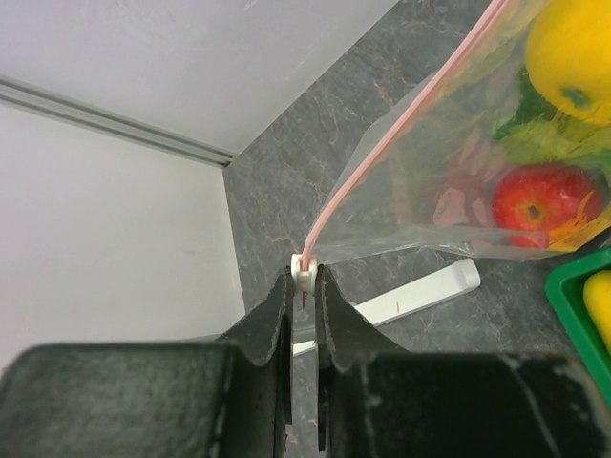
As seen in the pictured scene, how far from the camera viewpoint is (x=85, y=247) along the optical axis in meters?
0.532

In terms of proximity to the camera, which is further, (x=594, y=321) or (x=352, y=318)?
(x=594, y=321)

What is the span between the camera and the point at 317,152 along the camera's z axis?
57.6 centimetres

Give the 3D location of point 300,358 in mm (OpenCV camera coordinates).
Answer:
(-2, 29, 83)

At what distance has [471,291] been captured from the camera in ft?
1.268

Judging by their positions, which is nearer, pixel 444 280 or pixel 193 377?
pixel 193 377

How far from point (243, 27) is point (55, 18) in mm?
240

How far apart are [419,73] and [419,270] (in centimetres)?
24.5

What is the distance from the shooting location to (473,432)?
3.0cm

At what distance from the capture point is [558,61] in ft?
0.527

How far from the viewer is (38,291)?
0.470 metres

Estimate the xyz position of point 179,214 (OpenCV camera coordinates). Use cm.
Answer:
(-23.3, -2.9, 66.6)

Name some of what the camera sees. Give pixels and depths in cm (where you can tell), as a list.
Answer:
- pink zipper [389,136]
- white slider [304,276]: 13.3 cm
- red tomato [539,202]

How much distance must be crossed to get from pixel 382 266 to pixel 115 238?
40.1cm

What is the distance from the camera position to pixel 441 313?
40.5cm

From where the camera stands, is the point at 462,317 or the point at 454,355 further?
the point at 462,317

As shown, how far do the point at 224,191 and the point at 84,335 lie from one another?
1.203 ft

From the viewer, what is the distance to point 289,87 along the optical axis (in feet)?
2.159
